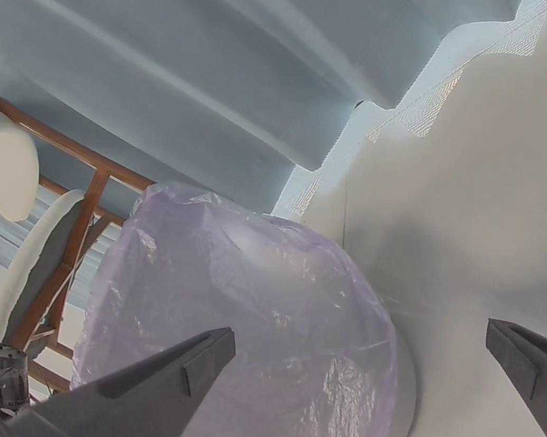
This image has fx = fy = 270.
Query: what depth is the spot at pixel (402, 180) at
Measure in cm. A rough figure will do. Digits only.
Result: 34
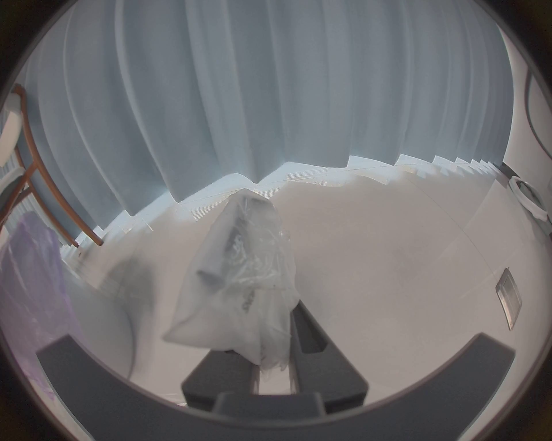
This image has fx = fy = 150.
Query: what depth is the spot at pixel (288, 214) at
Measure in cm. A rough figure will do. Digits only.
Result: 32
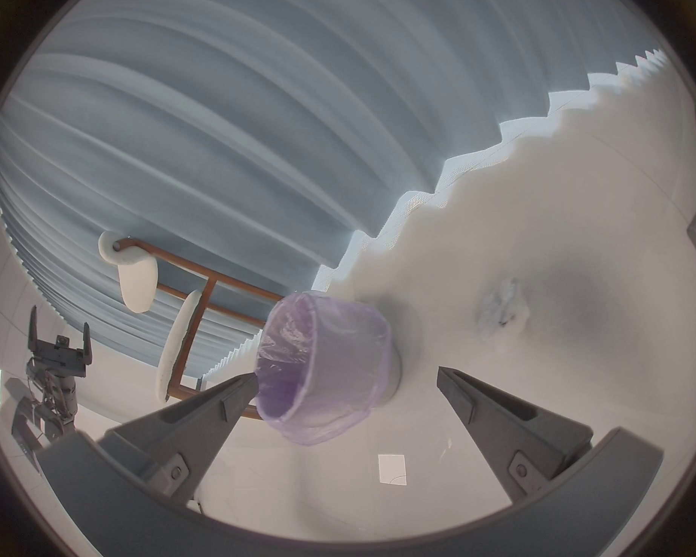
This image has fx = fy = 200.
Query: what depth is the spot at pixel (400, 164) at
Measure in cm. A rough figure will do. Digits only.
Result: 47
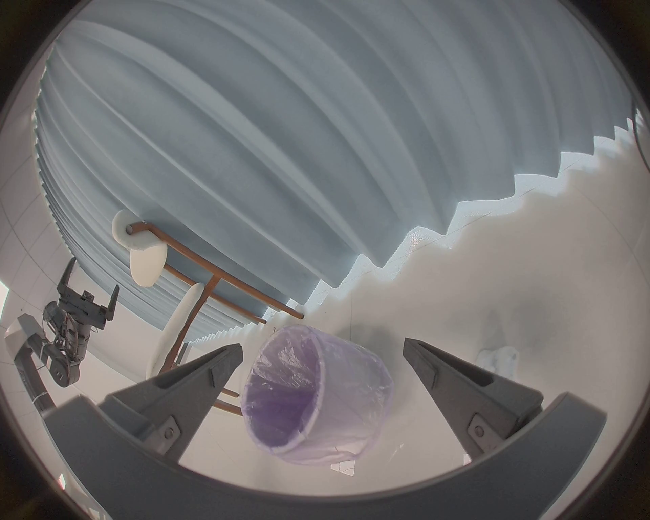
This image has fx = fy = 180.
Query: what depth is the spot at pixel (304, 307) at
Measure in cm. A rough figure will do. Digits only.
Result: 77
